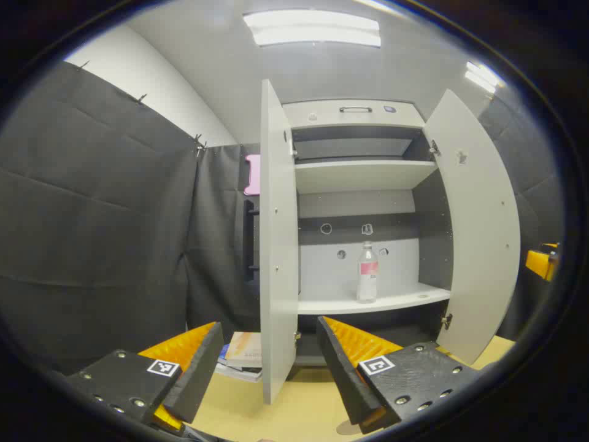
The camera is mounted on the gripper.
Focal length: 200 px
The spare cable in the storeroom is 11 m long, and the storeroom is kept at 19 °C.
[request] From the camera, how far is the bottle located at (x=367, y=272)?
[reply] 20.6 inches
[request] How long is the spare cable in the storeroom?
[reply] 11 m
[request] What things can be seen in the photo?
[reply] Open cabinet, bottle, black curtains, gripper jaws, ceiling lights, books or papers
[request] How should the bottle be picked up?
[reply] Grip it gently around the middle and keep it upright so it doesn't tip over.
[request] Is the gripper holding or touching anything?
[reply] No, its jaws are open and nothing is between them.
